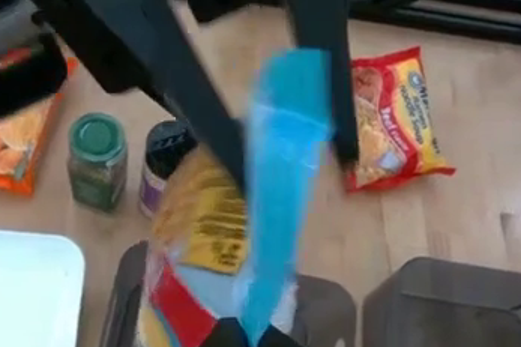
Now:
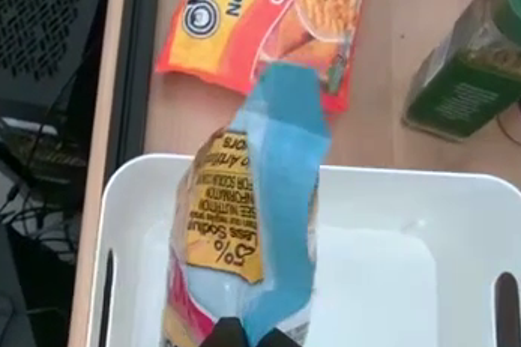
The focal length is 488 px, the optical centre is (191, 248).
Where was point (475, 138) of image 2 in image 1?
[118, 214]
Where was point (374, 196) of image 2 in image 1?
[8, 245]
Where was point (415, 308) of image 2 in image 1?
[61, 322]
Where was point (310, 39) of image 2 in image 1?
[5, 147]
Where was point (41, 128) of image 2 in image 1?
out of view
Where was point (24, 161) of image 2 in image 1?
out of view
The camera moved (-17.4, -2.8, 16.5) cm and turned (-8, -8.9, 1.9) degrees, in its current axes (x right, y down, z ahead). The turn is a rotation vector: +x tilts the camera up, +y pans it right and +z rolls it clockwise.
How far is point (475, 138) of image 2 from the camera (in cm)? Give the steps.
In image 1: (118, 214)
Lens distortion: small
Without the rotation = (118, 214) rotated by (8, 8.9, -1.9) degrees = (192, 146)
Shift in x = 192 - 475 = -283 px
Pixels from centre = 192 - 191 = 1 px
Depth = (focal length * move right - pixels from centre * move ahead) / shift = (488 * (-17.4) - 1 * 16.5) / (-283) = (-8491.2 - 16.5) / (-283) = -8507.7 / (-283) = 30.1 cm
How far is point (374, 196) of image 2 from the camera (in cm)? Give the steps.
In image 1: (8, 245)
Lens distortion: small
Without the rotation = (8, 245) rotated by (8, 8.9, -1.9) degrees = (88, 183)
Shift in x = 88 - 374 = -286 px
Pixels from centre = 88 - 191 = -103 px
Depth = (focal length * move right - pixels from centre * move ahead) / shift = (488 * (-17.4) - (-103) * 16.5) / (-286) = (-8491.2 - (-1699.5)) / (-286) = -6791.7 / (-286) = 23.7 cm
